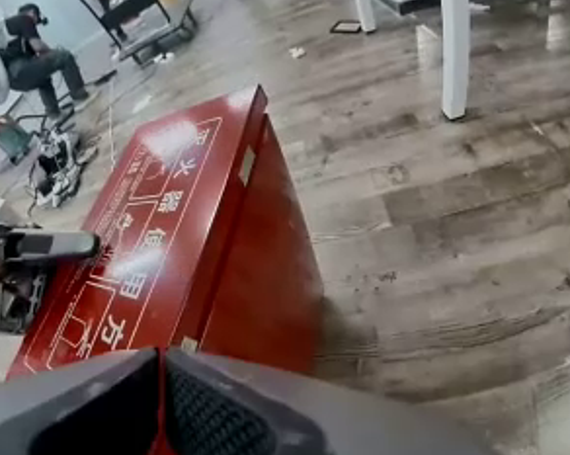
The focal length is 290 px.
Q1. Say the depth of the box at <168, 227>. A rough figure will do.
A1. approx. 9 inches

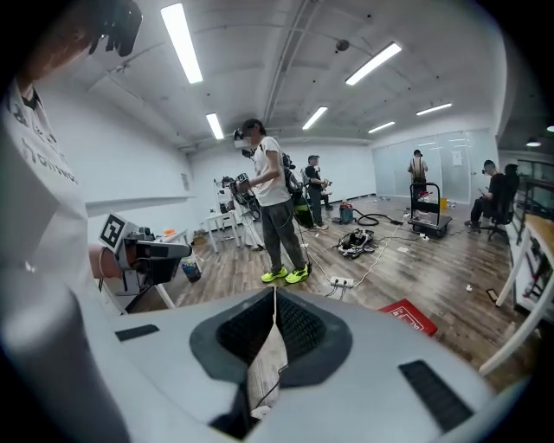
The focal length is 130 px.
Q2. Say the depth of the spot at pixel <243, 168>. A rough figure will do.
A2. approx. 179 inches

